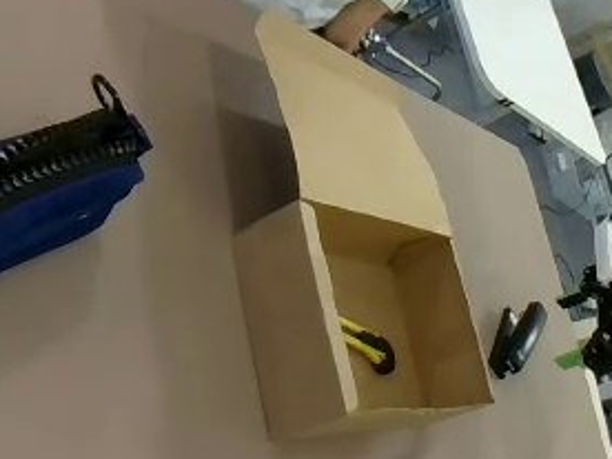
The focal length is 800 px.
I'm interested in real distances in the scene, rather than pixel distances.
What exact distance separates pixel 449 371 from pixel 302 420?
0.236m

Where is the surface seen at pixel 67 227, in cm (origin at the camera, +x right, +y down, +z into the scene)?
(-16.3, -0.3, 53.5)

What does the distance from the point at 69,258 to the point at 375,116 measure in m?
0.381

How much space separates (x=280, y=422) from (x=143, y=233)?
186mm

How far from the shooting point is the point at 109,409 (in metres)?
0.542

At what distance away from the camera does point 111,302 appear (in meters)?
0.580

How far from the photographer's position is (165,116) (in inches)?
27.45

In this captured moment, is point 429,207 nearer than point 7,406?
No

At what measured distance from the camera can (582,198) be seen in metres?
3.888

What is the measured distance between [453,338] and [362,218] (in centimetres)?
17.6

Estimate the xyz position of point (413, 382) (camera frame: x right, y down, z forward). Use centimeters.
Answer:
(11.0, 16.0, 82.6)

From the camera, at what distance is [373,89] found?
85.3 cm

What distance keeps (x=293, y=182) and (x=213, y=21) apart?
18.4 centimetres

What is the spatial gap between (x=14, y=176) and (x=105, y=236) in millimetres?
164

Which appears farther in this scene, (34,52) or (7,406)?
(34,52)

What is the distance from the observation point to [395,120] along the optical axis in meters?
0.860

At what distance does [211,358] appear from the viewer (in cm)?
63.6

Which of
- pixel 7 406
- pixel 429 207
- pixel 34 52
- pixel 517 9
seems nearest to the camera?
pixel 7 406

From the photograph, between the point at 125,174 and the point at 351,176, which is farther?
the point at 351,176

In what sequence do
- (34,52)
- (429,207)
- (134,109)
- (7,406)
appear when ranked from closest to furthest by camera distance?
(7,406)
(34,52)
(134,109)
(429,207)

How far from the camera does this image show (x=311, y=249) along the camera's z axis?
645 mm

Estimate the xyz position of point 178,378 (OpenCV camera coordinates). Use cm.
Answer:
(-9.9, 11.1, 60.3)

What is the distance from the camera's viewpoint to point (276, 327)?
0.657 meters
